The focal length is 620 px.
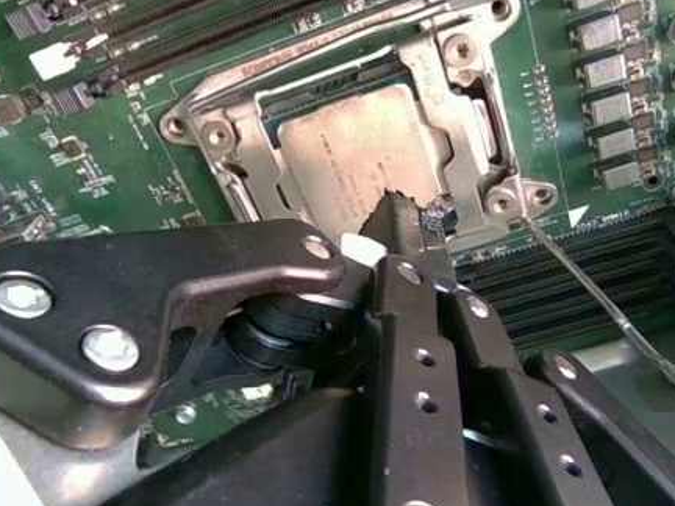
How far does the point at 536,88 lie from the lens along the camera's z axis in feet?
0.549

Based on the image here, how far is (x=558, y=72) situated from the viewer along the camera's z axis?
0.165 metres

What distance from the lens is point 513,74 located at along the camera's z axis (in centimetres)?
16.6

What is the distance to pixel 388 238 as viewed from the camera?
13.7 centimetres

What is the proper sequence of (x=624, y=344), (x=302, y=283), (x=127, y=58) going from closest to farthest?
(x=302, y=283)
(x=127, y=58)
(x=624, y=344)

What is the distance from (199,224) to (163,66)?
0.049m

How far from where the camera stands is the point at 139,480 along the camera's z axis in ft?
0.226

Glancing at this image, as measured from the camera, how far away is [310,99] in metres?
0.169

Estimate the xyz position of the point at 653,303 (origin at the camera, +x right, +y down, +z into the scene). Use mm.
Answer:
(104, 17, 199)

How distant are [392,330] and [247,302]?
26 millimetres

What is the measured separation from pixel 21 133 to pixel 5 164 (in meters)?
0.012

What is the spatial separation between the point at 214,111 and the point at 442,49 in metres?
0.063

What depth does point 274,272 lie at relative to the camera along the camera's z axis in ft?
0.331

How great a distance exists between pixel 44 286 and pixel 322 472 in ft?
0.135

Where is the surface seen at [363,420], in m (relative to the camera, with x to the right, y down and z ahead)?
(0.004, 0.023, 0.083)

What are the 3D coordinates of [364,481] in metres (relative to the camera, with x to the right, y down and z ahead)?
(0.003, 0.027, 0.071)

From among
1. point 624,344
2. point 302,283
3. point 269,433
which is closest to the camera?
point 269,433

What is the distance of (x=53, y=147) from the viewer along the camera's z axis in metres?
0.183

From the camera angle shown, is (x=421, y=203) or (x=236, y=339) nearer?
(x=236, y=339)

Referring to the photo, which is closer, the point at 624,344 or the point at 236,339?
the point at 236,339

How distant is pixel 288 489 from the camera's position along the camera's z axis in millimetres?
71

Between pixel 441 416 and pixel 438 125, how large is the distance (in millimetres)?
100

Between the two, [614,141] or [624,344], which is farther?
[624,344]
